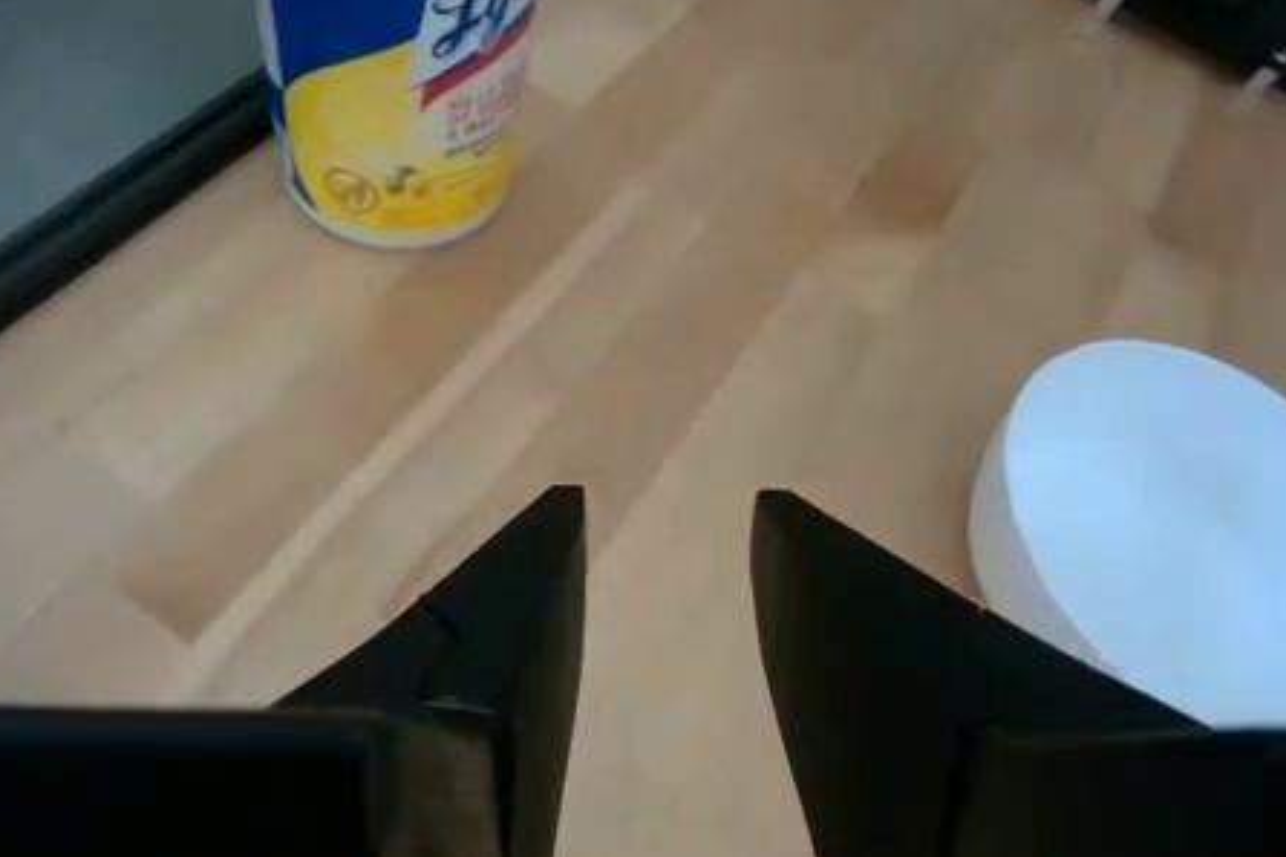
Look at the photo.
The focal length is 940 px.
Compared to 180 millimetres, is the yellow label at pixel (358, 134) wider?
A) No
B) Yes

A

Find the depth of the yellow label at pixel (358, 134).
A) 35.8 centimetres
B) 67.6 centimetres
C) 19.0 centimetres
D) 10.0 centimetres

A

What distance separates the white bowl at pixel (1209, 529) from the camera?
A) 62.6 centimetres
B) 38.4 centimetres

B

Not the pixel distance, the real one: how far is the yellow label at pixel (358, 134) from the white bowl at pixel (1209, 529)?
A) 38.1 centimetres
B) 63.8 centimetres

A

